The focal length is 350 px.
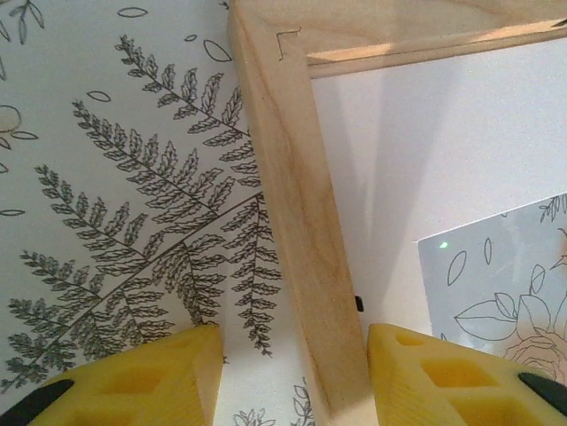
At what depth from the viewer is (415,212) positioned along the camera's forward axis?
10.6 centimetres

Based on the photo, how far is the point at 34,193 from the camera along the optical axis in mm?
83

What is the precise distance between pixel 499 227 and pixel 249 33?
10.0cm

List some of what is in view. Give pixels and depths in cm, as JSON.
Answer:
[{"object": "moulding", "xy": [297, 204], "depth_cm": 8.4}]

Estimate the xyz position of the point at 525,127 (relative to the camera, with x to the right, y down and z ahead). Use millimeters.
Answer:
(80, -29, 114)

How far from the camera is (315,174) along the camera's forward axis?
0.08 metres

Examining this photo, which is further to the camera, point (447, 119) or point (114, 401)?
point (447, 119)

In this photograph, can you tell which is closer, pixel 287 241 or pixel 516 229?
pixel 287 241

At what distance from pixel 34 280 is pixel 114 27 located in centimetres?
6.6

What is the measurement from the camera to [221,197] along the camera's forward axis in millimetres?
94

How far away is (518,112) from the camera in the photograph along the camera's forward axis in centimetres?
11.2

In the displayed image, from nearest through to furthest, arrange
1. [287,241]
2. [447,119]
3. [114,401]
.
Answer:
[114,401], [287,241], [447,119]

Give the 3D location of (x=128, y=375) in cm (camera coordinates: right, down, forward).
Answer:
(-3.3, 3.4, 7.1)

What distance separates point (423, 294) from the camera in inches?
4.32

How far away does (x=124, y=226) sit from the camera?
8.8cm

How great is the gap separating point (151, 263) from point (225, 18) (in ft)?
0.22

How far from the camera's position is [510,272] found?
11.8 centimetres

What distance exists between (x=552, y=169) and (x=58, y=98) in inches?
6.02
